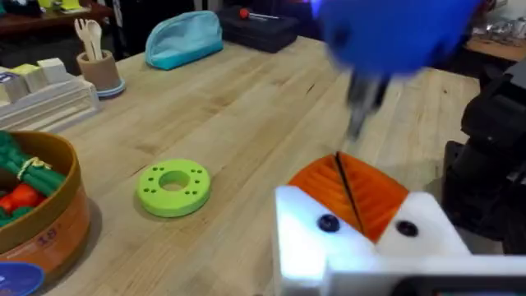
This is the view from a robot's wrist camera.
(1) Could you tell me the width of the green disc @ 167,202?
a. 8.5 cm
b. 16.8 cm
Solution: a.
